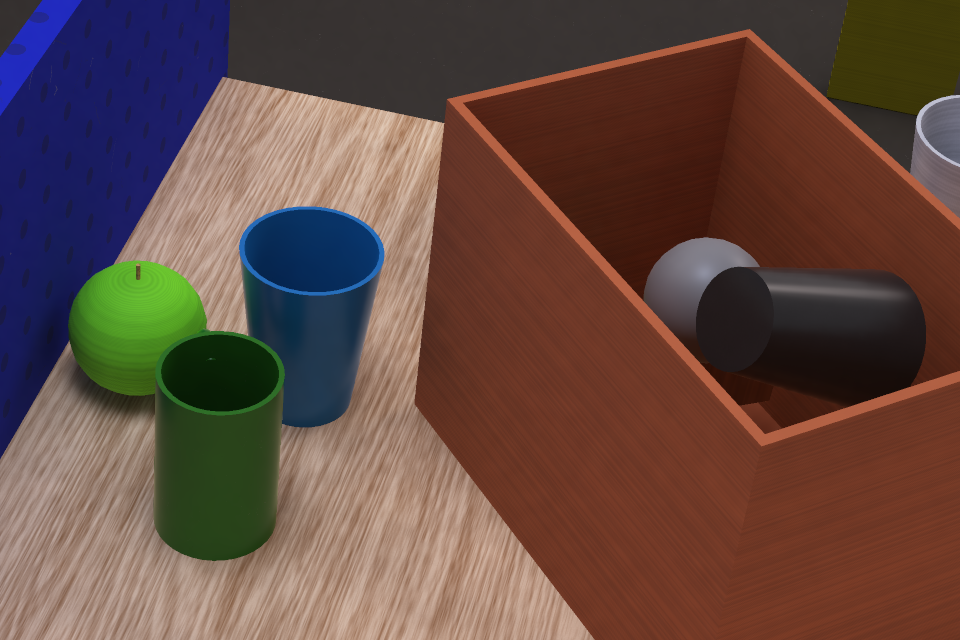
* **the cup at (814, 330) depth (from camera):** 1.14 m
* **the mug at (215, 449) → the cup at (814, 330) length:** 0.32 m
* **the mug at (215, 449) depth:** 1.21 m
* **the point at (345, 223) range from camera:** 1.34 m
* **the point at (503, 491) depth value:** 1.30 m
* **Euclidean distance the point at (94, 90) to the point at (804, 141):** 0.41 m
* **the point at (769, 424) camera distance:** 1.39 m
* **the point at (503, 491) / the point at (769, 424) distance:** 0.19 m
